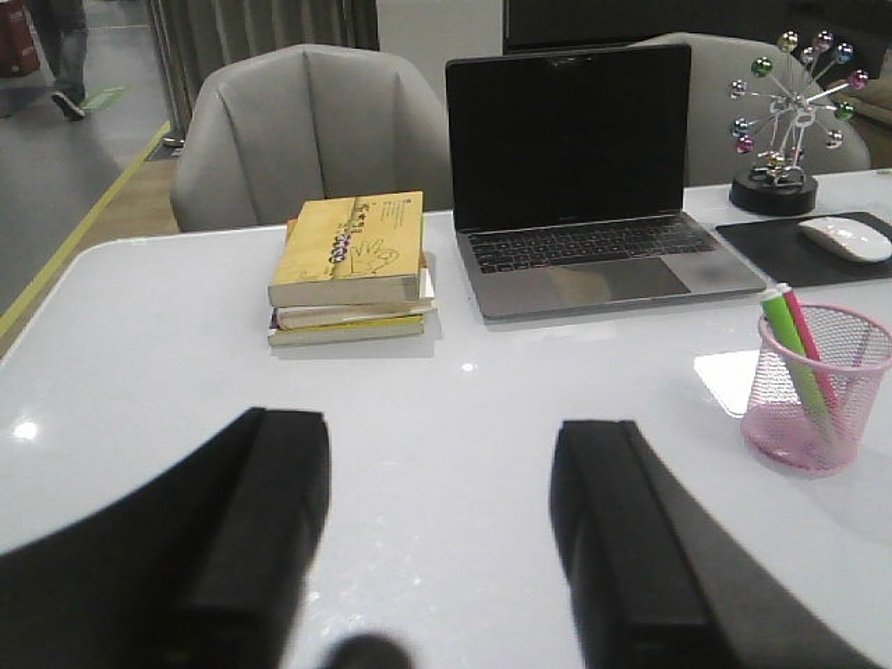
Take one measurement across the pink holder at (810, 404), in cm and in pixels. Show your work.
Physical size ≈ 12.3 cm
Opposite edges: (803, 469), (831, 306)
Size in the image = √((831 - 803)² + (469 - 306)²) = 165 px
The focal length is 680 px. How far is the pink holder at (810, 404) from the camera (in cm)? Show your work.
Distance from the camera = focal length × physical size / size in the image = 680 × 12.3 / 165 = 50.7 cm
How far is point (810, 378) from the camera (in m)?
0.465
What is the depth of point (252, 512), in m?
0.087
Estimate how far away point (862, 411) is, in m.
0.476
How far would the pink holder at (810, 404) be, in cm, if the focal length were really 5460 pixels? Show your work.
Distance from the camera = focal length × physical size / size in the image = 5460 × 12.3 / 165 = 407.0 cm
